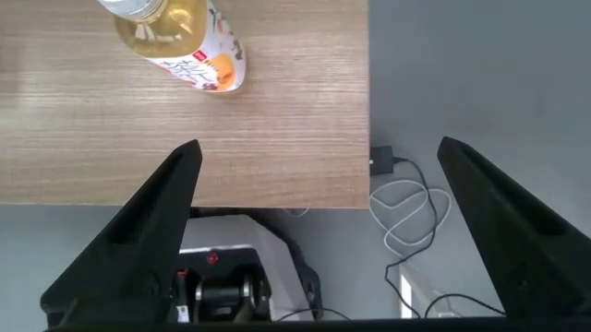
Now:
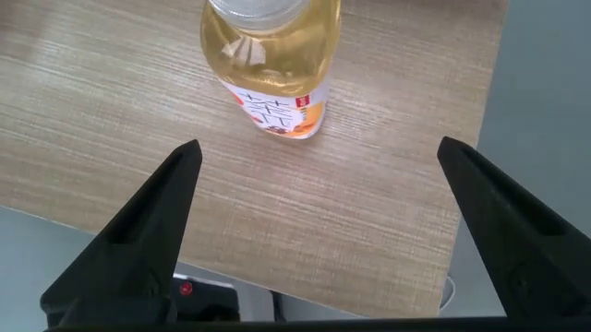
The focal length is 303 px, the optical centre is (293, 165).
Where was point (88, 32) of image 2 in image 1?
[54, 57]
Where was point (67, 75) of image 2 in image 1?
[50, 94]
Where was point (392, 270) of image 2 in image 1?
[328, 167]
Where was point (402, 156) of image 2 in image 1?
[314, 81]
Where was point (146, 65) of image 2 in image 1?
[105, 69]
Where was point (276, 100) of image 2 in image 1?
[182, 59]
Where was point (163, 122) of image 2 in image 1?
[132, 108]
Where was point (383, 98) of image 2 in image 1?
[290, 41]
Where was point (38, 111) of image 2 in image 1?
[38, 127]
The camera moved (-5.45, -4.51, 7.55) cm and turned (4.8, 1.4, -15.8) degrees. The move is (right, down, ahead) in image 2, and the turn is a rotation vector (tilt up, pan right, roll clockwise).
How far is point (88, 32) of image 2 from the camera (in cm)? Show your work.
In image 1: (54, 57)
Lens distortion: small
Corrected for the turn = (54, 57) rotated by (-4.8, -1.4, 15.8) degrees = (85, 23)
Parallax in y = 23 - 32 = -9 px, too small to triangulate
Estimated depth ≈ 27.5 cm
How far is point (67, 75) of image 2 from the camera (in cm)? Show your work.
In image 1: (50, 94)
Lens distortion: small
Corrected for the turn = (50, 94) rotated by (-4.8, -1.4, 15.8) degrees = (69, 55)
Parallax in y = 55 - 75 = -20 px
Pixels from centre = 55 - 165 = -110 px
Depth = (focal length × move down - pixels from centre × move ahead) / parallax = (303 × (-4.51) - (-110) × 7.55) / (-20) = (-1366.53 - (-830.5)) / (-20) = -536.03 / (-20) = 26.8 cm
